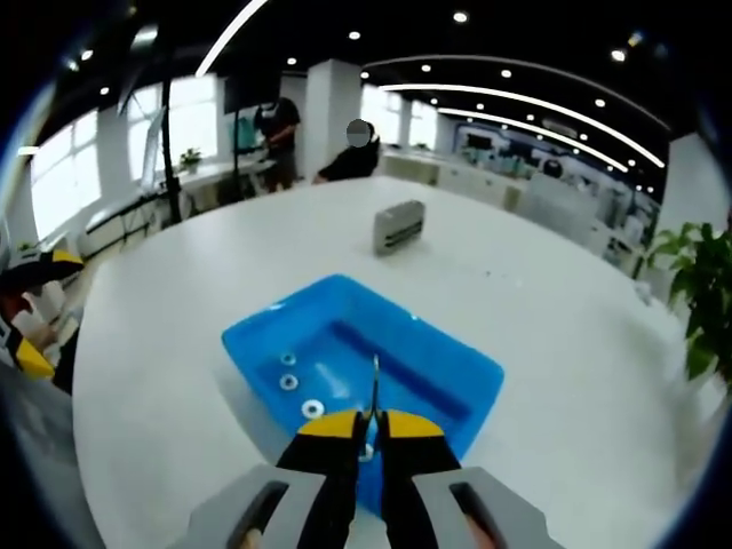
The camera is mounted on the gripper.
(1) What depth would a depth sensor at the camera report for the shallow blue plastic container at x=446, y=384? Answer in a sentence.
Solution: In this image, the depth of the shallow blue plastic container at x=446, y=384 is roughly 17.4 centimeters.
(2) distance camera point x=404, y=233
Tell me briefly.
Solution: Point x=404, y=233 has a depth from the camera of 38.0 centimeters.
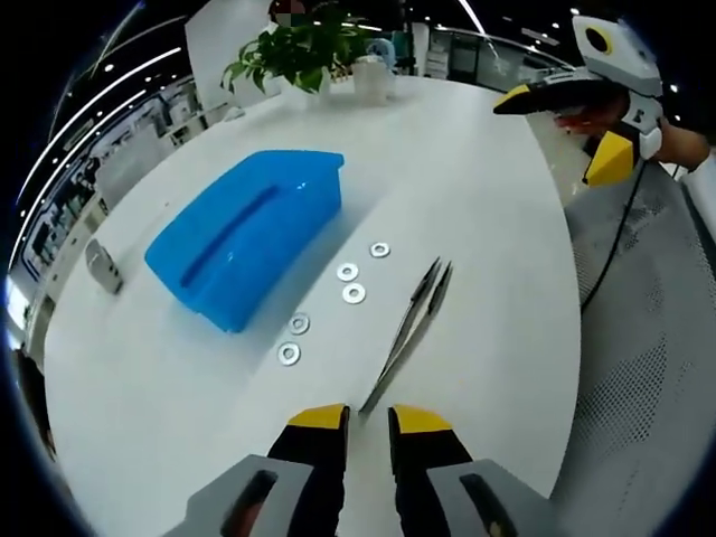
(3) What depth would a depth sensor at the camera report for the desk at x=481, y=223? Answer in a sentence.
Solution: In this image, the depth of the desk at x=481, y=223 is roughly 20.2 centimeters.
(4) distance camera point x=262, y=430
Tell me briefly.
Solution: Point x=262, y=430 has a depth from the camera of 11.6 centimeters.
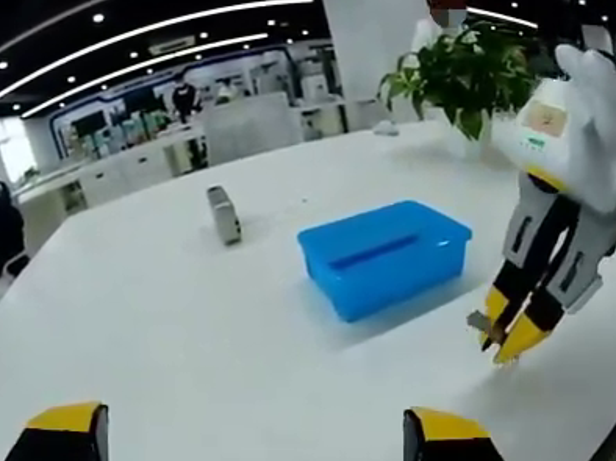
(5) What depth would a depth sensor at the camera report for point x=113, y=122? Answer in a sentence.
Solution: In this image, the depth of point x=113, y=122 is roughly 430.5 centimeters.
(6) distance camera point x=279, y=21
Tell me briefly.
Solution: Point x=279, y=21 has a depth from the camera of 459.2 centimeters.
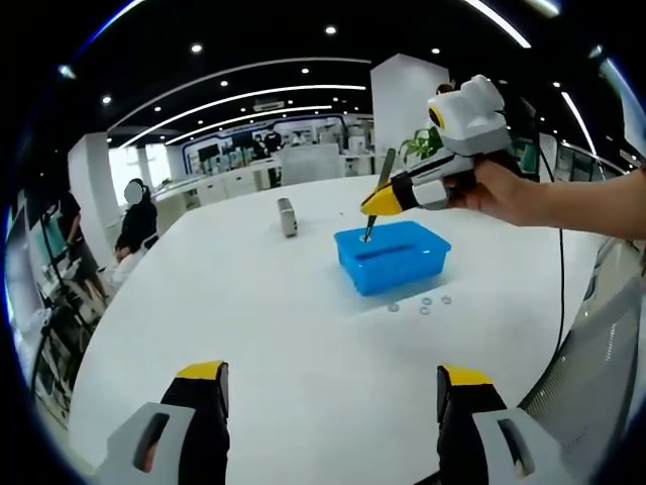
(7) What depth would a depth sensor at the camera report for point x=344, y=403? Answer in a sentence.
Solution: In this image, the depth of point x=344, y=403 is roughly 17.5 centimeters.
(8) distance camera point x=200, y=155
Tell me briefly.
Solution: Point x=200, y=155 has a depth from the camera of 397.8 centimeters.
